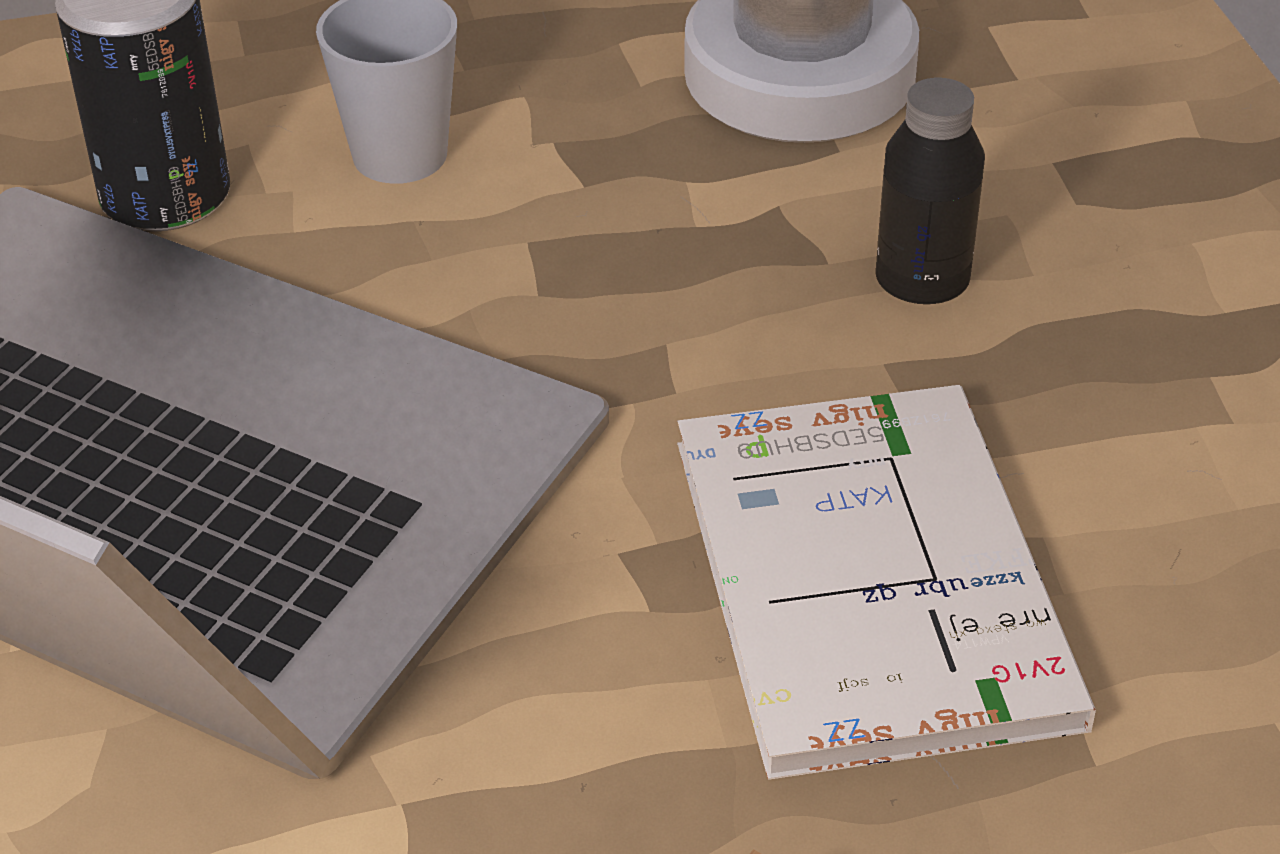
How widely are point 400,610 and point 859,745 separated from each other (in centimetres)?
19.4

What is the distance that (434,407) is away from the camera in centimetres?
99.3

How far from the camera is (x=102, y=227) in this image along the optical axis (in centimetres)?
108.9

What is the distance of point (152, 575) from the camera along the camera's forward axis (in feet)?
3.016

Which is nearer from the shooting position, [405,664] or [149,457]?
[405,664]

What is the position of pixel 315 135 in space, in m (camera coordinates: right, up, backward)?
(-0.169, 0.152, -1.162)

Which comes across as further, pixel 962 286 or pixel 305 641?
pixel 962 286

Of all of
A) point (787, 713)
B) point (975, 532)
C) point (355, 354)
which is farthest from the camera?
point (355, 354)

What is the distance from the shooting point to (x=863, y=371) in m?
1.026

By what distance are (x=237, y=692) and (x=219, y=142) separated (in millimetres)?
409

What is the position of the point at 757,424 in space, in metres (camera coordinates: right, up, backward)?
(0.052, 0.001, -0.979)

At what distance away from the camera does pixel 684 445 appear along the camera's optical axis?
38.20 inches

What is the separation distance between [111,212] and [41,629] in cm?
32.3

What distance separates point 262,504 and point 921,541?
279mm

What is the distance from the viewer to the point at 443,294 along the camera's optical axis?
3.504 feet

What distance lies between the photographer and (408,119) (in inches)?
43.29

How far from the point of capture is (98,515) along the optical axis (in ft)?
3.100
